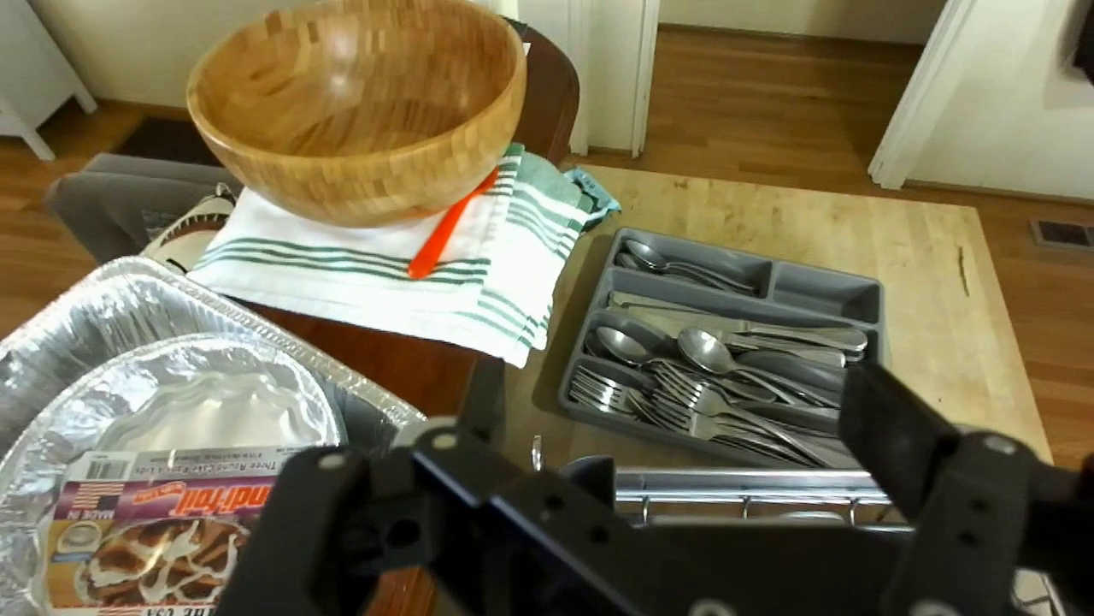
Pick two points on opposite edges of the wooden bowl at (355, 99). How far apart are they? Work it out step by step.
Physical size ≈ 25.4 cm
Edge pixels: (191, 113), (520, 113)
Size in the image = 520 - 191 = 329 px
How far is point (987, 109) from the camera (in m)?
1.940
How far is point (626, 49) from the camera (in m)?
1.939
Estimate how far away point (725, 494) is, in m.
0.490
